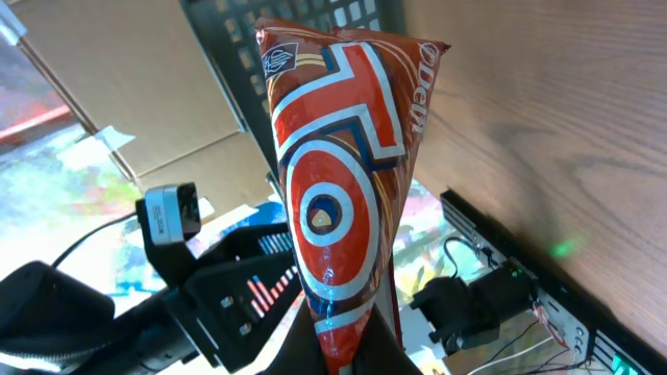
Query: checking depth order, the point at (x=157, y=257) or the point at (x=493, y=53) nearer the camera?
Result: Between the point at (x=493, y=53) and the point at (x=157, y=257), the nearer to the camera turns out to be the point at (x=157, y=257).
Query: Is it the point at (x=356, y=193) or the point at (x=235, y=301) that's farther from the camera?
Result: Of the point at (x=356, y=193) and the point at (x=235, y=301), the camera is farther from the point at (x=235, y=301).
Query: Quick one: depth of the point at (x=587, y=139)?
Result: The point at (x=587, y=139) has a depth from the camera of 284 mm.
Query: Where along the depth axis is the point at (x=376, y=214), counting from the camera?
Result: The range from the camera to the point at (x=376, y=214) is 70 mm.
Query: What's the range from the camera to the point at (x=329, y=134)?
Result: The point at (x=329, y=134) lies at roughly 71 mm from the camera.
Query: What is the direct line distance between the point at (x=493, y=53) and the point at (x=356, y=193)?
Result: distance from the point at (x=493, y=53) to the point at (x=356, y=193) is roughly 347 mm
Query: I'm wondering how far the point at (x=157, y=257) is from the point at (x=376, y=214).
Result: From the point at (x=376, y=214) to the point at (x=157, y=257) it is 216 mm.
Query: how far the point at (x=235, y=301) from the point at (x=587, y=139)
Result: The 3D distance between the point at (x=235, y=301) and the point at (x=587, y=139) comes to 308 mm.
